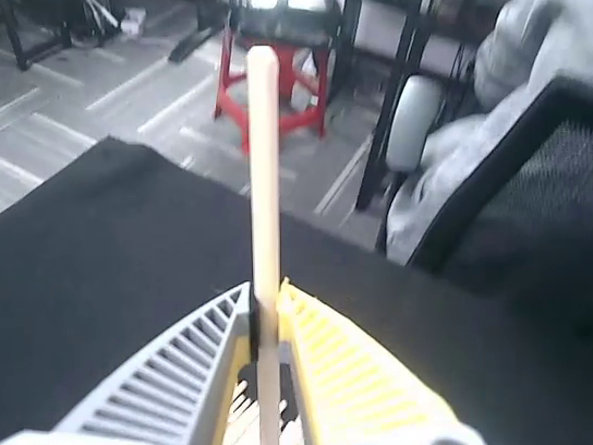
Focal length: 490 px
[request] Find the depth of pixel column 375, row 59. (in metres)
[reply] Somewhere near 2.067 metres.
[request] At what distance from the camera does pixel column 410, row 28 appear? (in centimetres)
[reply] Maybe 120.8 centimetres.
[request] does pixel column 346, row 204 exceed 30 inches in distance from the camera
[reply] yes
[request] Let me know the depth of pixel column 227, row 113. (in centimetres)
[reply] 169.6 centimetres from the camera.
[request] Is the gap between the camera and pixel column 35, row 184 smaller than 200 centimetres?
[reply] yes
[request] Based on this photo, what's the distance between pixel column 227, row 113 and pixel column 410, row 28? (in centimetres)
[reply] My estimate is 71.9 centimetres.
